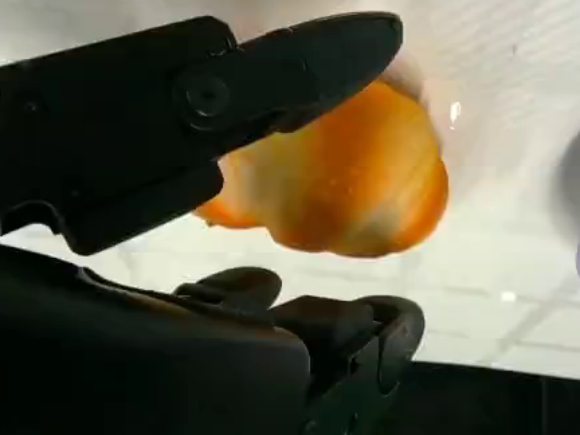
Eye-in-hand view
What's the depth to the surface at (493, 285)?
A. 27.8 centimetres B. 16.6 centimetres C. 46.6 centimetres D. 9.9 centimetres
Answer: A
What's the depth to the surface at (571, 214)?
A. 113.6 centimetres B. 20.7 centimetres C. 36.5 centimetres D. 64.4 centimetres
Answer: B
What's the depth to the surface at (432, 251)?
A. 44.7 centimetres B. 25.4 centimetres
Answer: B
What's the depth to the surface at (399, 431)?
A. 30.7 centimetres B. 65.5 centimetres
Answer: B
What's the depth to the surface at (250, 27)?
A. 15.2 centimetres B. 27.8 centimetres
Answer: A
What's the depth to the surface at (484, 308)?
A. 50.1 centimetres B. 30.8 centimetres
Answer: B
